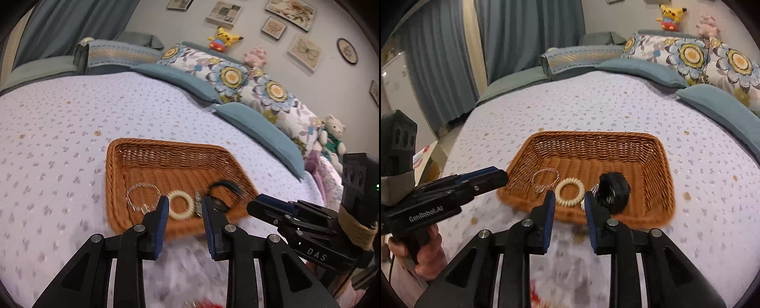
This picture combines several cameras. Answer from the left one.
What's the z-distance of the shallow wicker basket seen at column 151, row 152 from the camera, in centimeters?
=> 28.9 cm
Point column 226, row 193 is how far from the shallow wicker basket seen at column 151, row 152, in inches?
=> 7.7 in
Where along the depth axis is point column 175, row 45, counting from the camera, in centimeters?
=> 99.6 cm
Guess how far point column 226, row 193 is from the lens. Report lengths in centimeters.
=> 33.3 cm
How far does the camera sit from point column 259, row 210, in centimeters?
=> 14.0 cm
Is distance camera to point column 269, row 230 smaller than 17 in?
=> yes
